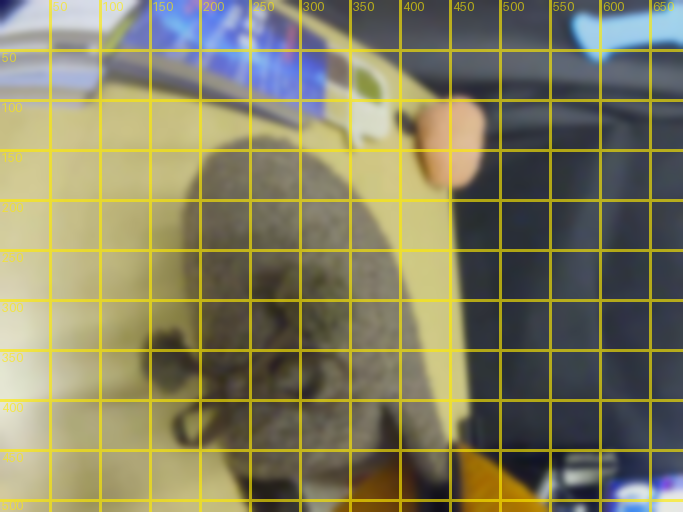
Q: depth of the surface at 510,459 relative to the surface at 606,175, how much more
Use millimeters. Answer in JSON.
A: {"result_mm": 137}
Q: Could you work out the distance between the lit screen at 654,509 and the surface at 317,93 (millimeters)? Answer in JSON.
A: {"result_mm": 1399}
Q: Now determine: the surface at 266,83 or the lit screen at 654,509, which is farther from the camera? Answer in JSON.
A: {"result": "lit screen at 654,509"}
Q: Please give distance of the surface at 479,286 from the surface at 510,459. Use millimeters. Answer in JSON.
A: {"result_mm": 691}
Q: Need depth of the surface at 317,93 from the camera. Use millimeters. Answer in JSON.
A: {"result_mm": 415}
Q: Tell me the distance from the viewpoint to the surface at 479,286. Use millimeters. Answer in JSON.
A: {"result_mm": 1085}
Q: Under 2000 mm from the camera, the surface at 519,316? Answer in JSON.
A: {"result": true}
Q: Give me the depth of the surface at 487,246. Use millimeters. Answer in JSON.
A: {"result_mm": 1069}
